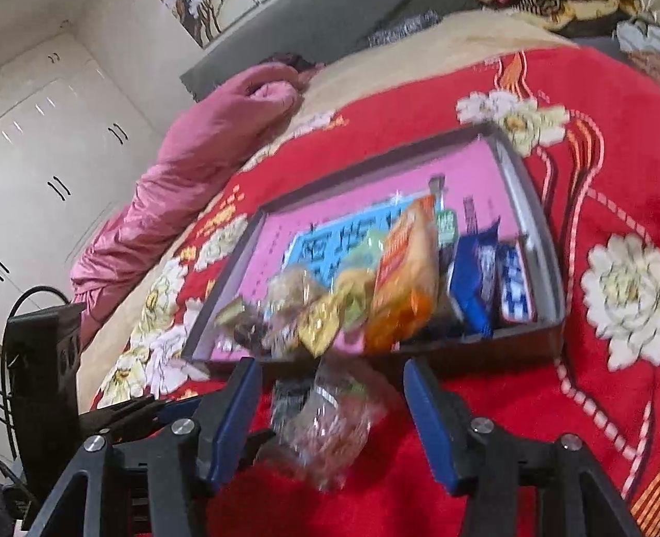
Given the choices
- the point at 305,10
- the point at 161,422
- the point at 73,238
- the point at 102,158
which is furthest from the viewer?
the point at 102,158

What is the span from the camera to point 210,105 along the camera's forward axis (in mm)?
785

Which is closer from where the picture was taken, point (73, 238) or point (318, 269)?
point (318, 269)

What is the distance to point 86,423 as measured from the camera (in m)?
0.149

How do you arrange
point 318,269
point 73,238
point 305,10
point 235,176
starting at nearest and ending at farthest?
point 318,269 < point 235,176 < point 305,10 < point 73,238

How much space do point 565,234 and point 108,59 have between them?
3515mm

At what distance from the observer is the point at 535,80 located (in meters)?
0.326

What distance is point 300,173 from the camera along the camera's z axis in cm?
49.7

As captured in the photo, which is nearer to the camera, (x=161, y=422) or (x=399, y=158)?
(x=161, y=422)

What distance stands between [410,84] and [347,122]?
0.505 feet

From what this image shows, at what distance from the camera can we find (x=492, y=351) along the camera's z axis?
0.451ft

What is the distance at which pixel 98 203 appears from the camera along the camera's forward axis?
203.8 centimetres

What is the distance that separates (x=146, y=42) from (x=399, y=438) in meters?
3.141

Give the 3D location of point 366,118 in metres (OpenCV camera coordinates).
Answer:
(0.063, -0.266, 0.518)

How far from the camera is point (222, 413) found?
0.080 m

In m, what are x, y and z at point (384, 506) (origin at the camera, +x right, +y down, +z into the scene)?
(0.028, 0.124, 0.130)

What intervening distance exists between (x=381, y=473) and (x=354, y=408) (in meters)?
0.042

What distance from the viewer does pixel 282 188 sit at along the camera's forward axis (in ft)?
1.620

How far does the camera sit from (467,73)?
0.451m

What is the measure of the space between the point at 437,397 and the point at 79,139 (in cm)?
302.4

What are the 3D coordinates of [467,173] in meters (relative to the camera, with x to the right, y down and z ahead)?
(0.124, -0.088, 0.261)

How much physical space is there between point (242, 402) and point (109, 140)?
303.3 centimetres

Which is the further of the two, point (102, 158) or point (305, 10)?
point (102, 158)
